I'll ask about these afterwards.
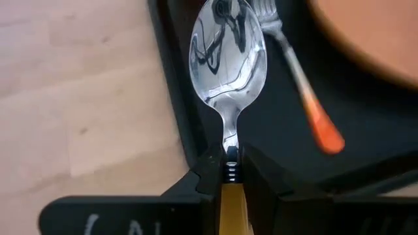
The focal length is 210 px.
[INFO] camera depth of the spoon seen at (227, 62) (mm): 122
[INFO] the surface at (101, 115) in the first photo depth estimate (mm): 200
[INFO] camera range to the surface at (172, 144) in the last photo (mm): 192
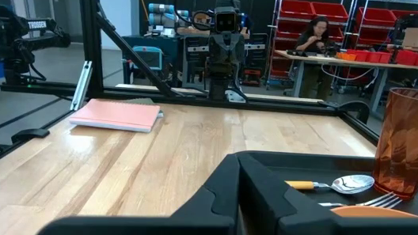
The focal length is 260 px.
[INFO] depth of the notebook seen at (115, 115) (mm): 591
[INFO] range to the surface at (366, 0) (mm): 3710
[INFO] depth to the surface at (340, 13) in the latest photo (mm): 3634
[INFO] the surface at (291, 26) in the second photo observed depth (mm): 3668
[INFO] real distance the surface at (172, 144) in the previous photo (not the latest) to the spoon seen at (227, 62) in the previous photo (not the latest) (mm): 100
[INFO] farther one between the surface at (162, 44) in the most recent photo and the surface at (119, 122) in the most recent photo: surface at (162, 44) in the most recent photo
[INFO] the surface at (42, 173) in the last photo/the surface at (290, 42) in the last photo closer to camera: surface at (42, 173) in the last photo
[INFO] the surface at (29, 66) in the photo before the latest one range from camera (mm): 217
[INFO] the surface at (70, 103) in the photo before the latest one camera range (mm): 204
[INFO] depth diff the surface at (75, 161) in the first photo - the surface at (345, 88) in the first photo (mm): -34
